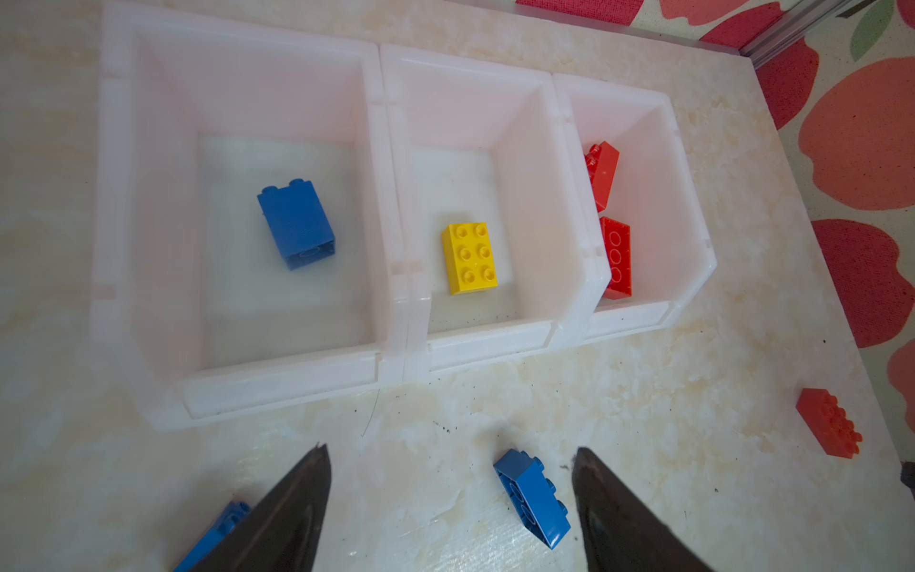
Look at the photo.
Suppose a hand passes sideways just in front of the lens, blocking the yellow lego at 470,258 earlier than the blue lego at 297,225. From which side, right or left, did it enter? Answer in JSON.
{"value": "right"}
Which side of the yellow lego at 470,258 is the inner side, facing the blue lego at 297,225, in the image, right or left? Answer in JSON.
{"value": "left"}
